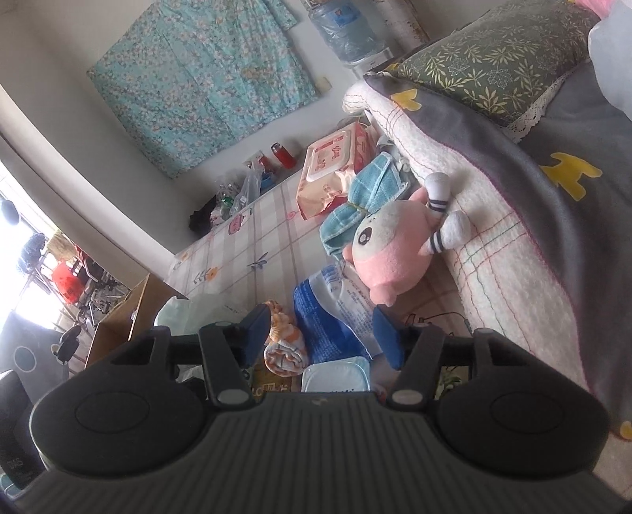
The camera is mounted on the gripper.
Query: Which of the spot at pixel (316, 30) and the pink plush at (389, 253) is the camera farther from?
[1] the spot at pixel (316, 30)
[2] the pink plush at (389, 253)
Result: 1
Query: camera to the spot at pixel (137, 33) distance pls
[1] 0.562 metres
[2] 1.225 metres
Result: 2
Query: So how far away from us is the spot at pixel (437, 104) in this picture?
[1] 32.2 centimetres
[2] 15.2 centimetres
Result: 1
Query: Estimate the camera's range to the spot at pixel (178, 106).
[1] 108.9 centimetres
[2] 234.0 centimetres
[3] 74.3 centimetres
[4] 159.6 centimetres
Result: 4
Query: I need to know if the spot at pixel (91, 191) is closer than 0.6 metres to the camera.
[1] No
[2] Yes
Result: 1
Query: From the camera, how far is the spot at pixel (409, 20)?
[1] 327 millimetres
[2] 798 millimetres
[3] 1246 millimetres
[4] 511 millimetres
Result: 3
